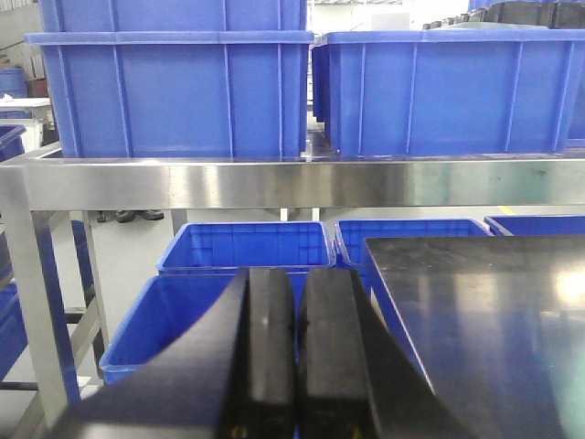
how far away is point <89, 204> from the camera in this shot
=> 0.57 meters
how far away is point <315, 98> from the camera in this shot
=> 0.76 meters
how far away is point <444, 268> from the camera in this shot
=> 0.52 meters
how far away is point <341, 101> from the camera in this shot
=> 0.60 meters
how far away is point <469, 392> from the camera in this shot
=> 0.33 meters
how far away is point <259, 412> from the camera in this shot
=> 0.08 meters
